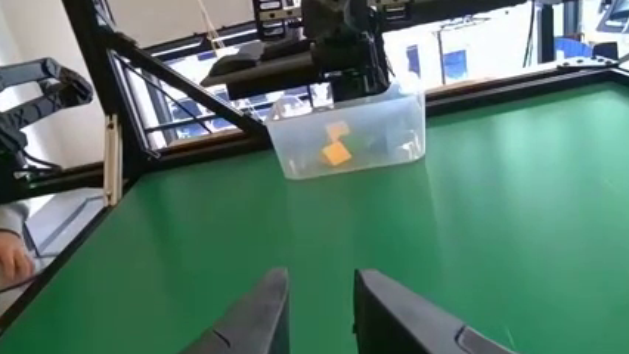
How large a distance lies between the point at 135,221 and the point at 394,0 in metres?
0.41

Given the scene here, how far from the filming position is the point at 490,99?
0.74 metres

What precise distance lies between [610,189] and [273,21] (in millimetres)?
387

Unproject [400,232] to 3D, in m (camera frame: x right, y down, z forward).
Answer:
(0.079, 0.052, 0.453)

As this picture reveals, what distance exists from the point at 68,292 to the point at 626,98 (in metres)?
0.71

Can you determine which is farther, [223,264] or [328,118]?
[328,118]

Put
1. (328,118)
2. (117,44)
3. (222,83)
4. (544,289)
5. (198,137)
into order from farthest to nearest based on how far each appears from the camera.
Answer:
(222,83) > (198,137) > (117,44) > (328,118) > (544,289)

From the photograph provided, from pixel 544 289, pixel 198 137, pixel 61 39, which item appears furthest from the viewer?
pixel 61 39

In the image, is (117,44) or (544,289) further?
(117,44)

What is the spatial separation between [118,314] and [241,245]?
13.6 centimetres

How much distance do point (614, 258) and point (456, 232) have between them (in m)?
0.12

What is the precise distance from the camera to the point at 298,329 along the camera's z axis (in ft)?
1.15

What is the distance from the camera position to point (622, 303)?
0.32m

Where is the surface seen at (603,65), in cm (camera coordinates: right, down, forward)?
(41.7, -16.0, 73.8)

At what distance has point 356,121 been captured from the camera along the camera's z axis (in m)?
0.58

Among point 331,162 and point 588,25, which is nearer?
point 331,162

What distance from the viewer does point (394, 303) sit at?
8.5 centimetres

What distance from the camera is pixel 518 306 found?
1.088ft

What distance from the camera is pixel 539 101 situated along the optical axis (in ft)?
2.36

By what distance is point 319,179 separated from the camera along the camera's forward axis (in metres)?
0.61

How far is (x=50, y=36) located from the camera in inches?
117.96

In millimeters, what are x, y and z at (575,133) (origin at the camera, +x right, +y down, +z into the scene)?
(301, -50, 585)

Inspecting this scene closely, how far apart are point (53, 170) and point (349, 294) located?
0.68 meters
